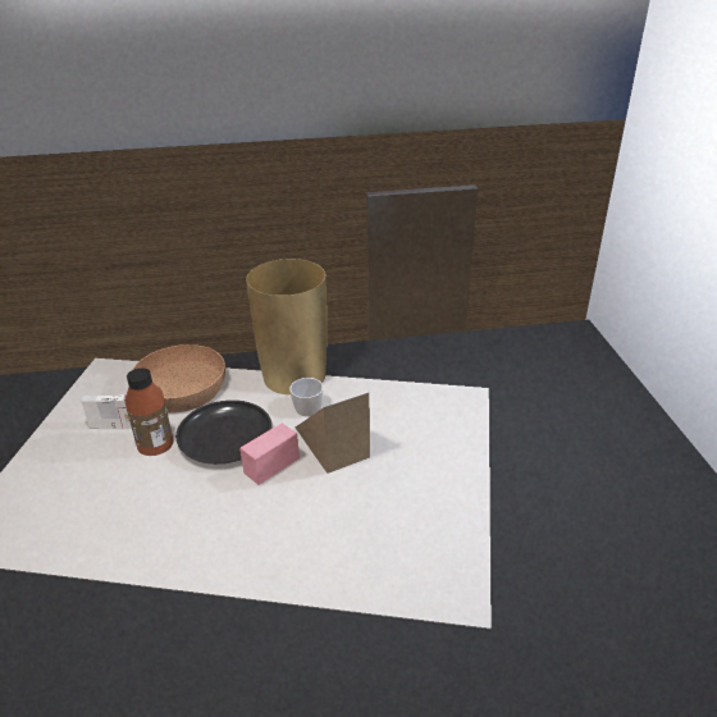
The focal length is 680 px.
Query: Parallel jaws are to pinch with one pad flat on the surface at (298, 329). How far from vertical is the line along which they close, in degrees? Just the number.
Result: 88
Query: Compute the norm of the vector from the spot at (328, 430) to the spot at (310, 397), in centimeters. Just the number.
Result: 11.9
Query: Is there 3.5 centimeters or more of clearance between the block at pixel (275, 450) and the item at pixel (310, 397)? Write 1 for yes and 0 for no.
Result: 1
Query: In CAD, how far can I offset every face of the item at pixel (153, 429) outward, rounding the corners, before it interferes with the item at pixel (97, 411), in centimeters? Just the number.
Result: 1.6
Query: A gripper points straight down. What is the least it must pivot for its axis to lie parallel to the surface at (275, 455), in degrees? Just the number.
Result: 1
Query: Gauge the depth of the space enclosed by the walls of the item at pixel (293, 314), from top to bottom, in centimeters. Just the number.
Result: 17.1
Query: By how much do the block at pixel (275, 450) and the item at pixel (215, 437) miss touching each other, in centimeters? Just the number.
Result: 1.0
